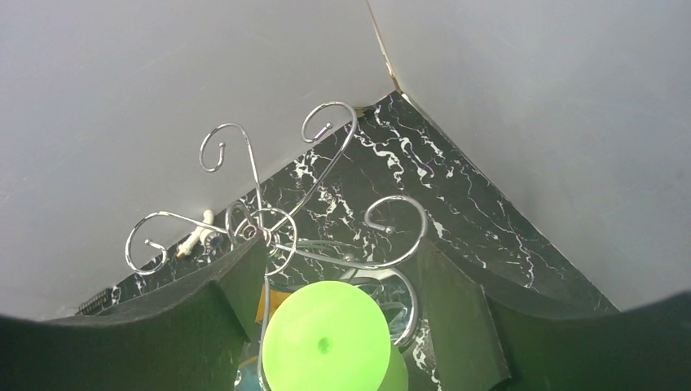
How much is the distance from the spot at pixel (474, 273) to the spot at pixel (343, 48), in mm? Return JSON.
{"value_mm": 587}

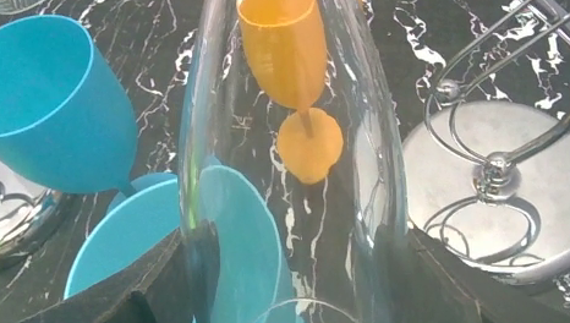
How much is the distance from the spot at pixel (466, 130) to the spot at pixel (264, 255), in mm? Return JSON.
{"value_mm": 304}

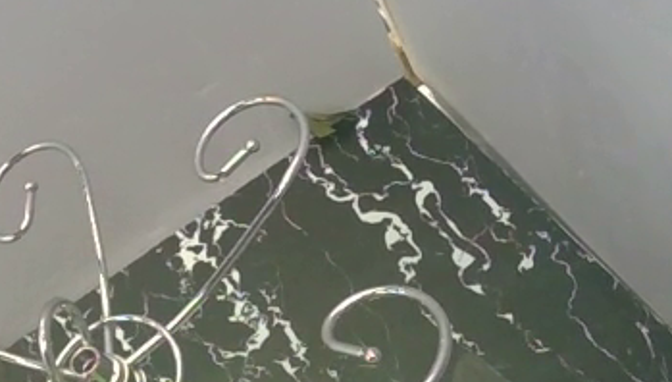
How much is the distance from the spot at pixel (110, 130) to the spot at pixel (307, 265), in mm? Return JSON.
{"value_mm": 197}

